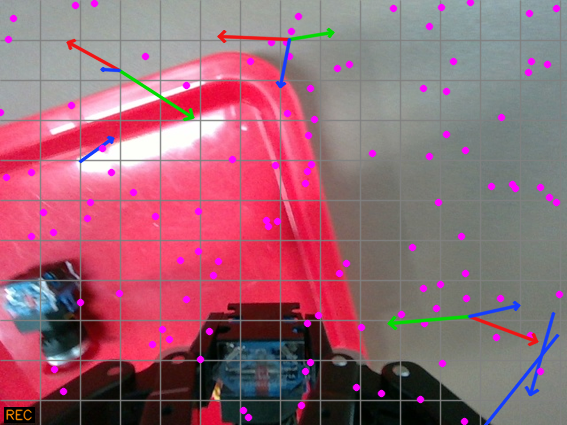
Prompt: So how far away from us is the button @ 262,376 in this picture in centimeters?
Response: 12.8 centimetres

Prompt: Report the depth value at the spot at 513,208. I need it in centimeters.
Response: 22.9 centimetres

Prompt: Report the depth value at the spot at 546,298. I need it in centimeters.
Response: 25.2 centimetres

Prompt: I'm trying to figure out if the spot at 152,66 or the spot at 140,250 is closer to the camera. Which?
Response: the spot at 152,66

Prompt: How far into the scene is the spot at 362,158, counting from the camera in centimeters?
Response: 22.0 centimetres

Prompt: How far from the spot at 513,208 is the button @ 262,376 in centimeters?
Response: 20.2 centimetres

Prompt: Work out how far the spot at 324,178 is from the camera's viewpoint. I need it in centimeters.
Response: 22.5 centimetres

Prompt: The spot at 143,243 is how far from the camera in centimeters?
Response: 24.2 centimetres

